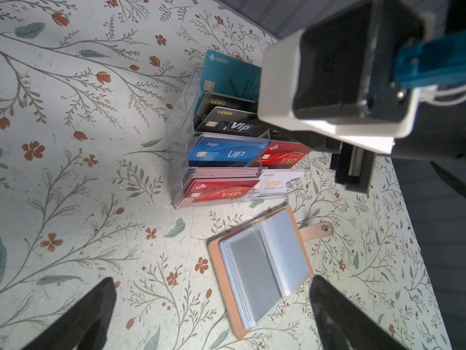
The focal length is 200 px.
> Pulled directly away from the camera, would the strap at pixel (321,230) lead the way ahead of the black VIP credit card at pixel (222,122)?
Yes.
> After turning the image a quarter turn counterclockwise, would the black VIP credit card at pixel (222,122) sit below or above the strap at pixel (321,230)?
Below.
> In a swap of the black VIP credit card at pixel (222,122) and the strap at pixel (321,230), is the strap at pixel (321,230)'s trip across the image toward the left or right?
Left.
